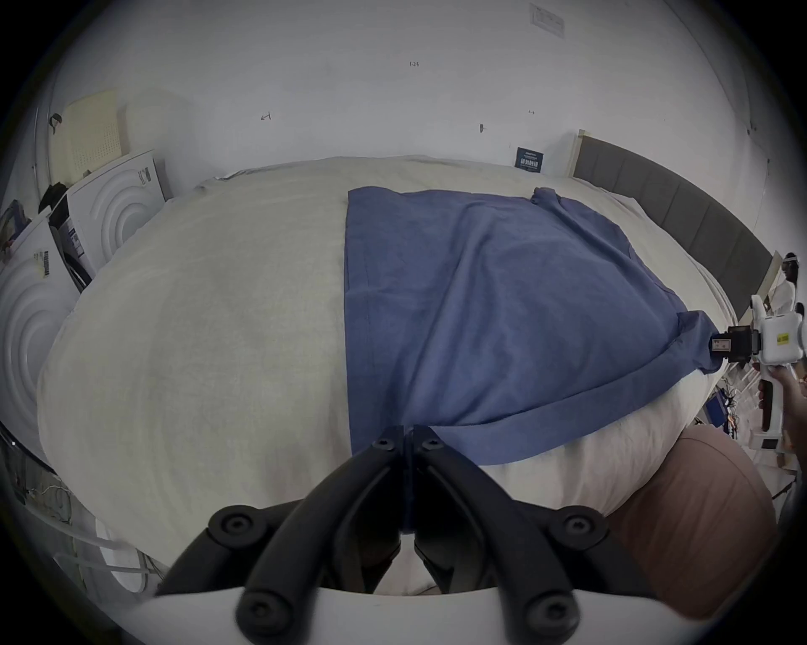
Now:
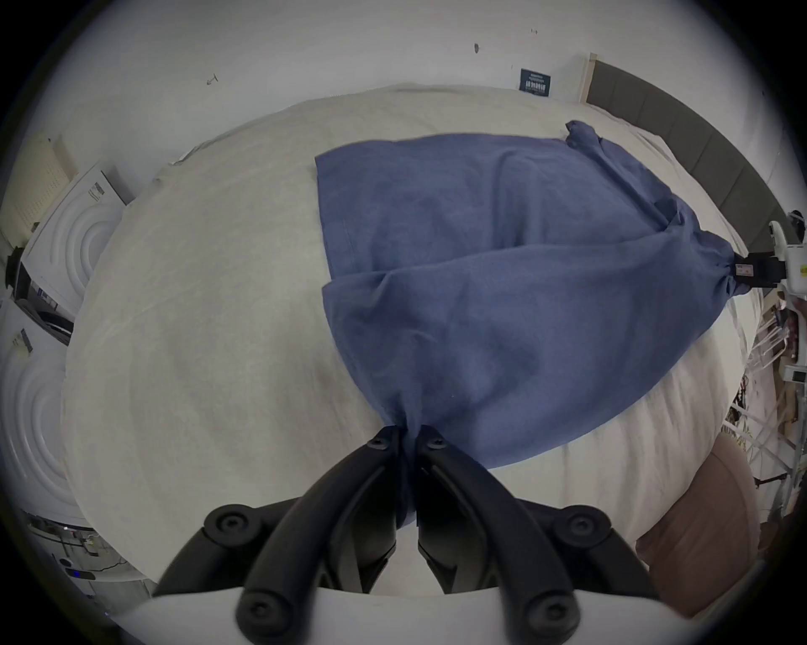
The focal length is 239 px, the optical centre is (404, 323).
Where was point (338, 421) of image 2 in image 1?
[336, 319]
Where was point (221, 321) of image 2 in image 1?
[265, 268]
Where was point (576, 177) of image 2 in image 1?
[530, 221]
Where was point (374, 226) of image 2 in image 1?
[380, 233]
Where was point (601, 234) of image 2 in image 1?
[540, 251]
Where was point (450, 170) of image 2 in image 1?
[435, 211]
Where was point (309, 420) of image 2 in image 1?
[316, 318]
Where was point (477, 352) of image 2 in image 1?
[433, 292]
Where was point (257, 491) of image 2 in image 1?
[256, 364]
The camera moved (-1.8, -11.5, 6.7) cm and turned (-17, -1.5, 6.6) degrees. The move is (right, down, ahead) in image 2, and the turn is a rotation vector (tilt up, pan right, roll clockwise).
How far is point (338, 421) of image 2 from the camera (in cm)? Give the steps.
In image 1: (336, 319)
Lens distortion: too large to triangulate
Depth ≈ 13.1 cm
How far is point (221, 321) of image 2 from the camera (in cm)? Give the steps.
In image 1: (265, 268)
Lens distortion: too large to triangulate
Depth ≈ 16.2 cm
